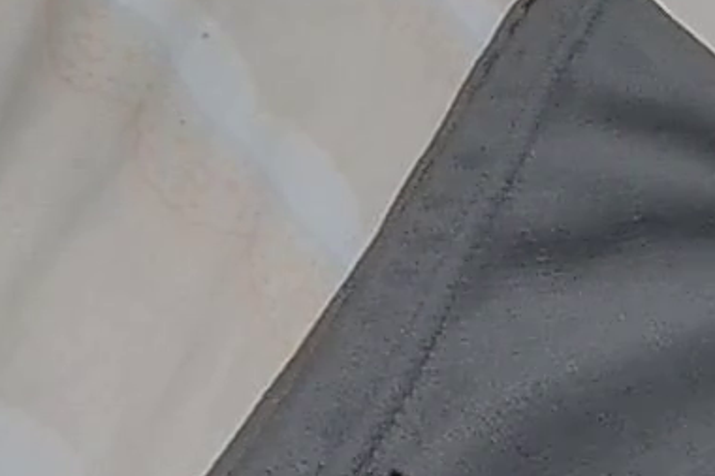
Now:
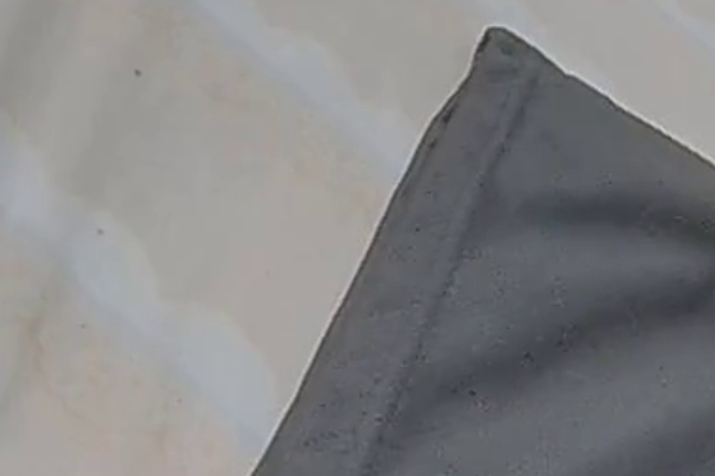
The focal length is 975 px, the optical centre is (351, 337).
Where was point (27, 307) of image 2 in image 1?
[131, 91]
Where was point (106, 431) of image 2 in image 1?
[198, 228]
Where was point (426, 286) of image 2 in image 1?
[503, 153]
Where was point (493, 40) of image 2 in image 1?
out of view
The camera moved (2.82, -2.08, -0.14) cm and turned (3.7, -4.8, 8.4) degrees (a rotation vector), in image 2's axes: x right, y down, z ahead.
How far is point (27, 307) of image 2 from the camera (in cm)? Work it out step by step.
In image 1: (131, 91)
Lens distortion: too large to triangulate
Depth by eye ~ 16.5 cm
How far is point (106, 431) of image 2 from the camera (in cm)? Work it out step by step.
In image 1: (198, 228)
Lens distortion: small
Corrected for the turn = (198, 228) rotated by (-3.7, 4.8, -8.4) degrees = (272, 309)
Disparity in x = 272 - 106 = 166 px
Pixels from centre = 272 - 351 = -79 px
Depth = (focal length * move right - pixels from centre * move ahead) / disparity = (975 * 2.82 - (-79) * (-0.14)) / 166 = (2749.5 - 11.06) / 166 = 2738.44 / 166 = 16.5 cm
